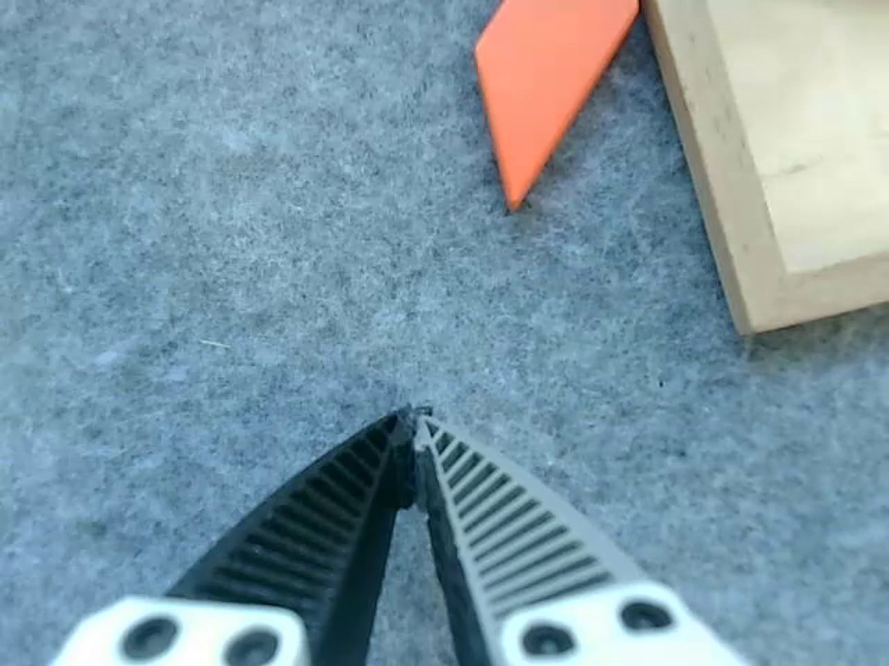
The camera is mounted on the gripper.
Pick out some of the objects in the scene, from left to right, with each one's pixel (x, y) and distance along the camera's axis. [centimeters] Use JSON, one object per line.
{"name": "orange block", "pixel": [539, 61], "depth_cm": 12.6}
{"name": "wooden tray", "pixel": [781, 107], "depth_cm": 12.7}

